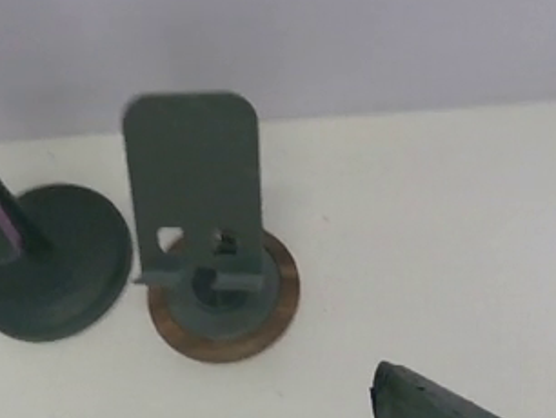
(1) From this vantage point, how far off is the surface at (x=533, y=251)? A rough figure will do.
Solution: 43 cm
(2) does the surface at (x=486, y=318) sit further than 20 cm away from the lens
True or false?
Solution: true
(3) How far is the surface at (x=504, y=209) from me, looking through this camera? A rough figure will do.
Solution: 45 cm
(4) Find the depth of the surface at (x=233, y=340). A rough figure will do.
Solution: 41 cm
